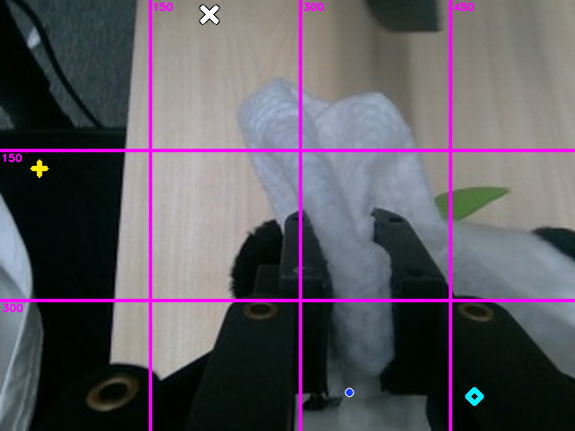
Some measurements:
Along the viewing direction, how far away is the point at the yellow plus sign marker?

~33.4 centimetres

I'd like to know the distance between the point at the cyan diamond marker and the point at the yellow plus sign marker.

~36.0 centimetres

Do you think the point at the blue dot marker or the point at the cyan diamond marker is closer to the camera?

the point at the cyan diamond marker

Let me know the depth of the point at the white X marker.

~22.4 centimetres

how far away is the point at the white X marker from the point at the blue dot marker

~20.7 centimetres

